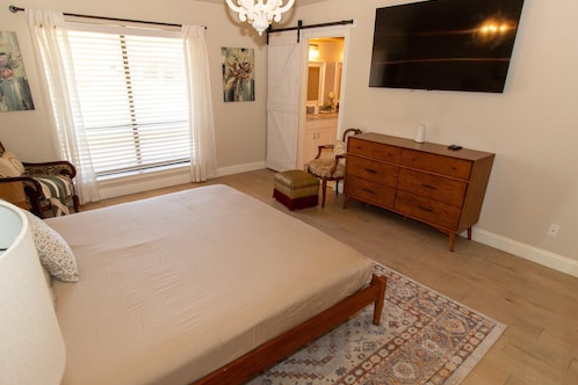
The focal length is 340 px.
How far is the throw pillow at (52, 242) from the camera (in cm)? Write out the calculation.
Edges: (26, 211), (77, 281)
Actual size ≈ 42.8 cm
Size in pixels = √((77 − 26)² + (281 − 211)²) = 87 px
Distance = focal length × actual size ÷ size in pixels = 340 × 42.8 ÷ 87 = 167.3 cm
